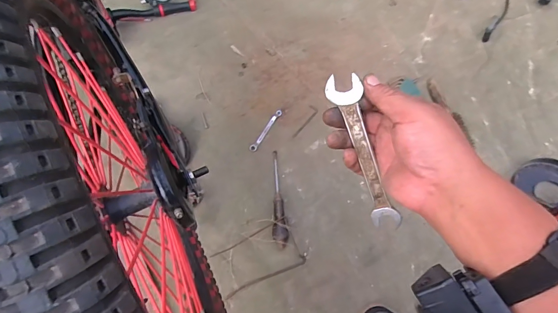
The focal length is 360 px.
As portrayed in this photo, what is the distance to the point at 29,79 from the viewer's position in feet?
0.535

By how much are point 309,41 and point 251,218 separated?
1.852 feet

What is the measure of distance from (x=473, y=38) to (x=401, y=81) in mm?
289

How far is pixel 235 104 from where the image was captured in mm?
938

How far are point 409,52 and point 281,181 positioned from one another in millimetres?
545

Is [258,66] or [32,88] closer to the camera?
[32,88]

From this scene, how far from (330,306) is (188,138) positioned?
0.502 m

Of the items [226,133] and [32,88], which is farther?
[226,133]

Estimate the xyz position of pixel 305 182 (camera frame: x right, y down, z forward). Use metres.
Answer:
(0.063, 0.062, 0.838)

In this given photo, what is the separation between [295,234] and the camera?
786mm

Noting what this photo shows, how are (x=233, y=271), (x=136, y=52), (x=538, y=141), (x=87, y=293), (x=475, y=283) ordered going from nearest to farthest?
(x=87, y=293) → (x=475, y=283) → (x=233, y=271) → (x=538, y=141) → (x=136, y=52)

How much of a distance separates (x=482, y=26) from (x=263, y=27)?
64.5 cm

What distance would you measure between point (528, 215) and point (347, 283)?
0.536 m

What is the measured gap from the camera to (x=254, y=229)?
30.11 inches

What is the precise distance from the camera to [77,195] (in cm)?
15.9

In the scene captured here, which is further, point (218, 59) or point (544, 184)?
point (218, 59)

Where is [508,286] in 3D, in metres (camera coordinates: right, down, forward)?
(0.159, 0.090, 0.248)

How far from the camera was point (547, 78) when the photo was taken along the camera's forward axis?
0.966 meters

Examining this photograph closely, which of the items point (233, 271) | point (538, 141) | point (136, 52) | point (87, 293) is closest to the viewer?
point (87, 293)

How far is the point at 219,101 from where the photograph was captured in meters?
0.937

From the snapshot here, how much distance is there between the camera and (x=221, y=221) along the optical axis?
2.610ft

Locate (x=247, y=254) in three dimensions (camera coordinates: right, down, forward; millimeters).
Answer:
(-67, 210, 763)

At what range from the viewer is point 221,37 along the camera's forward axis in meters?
1.052
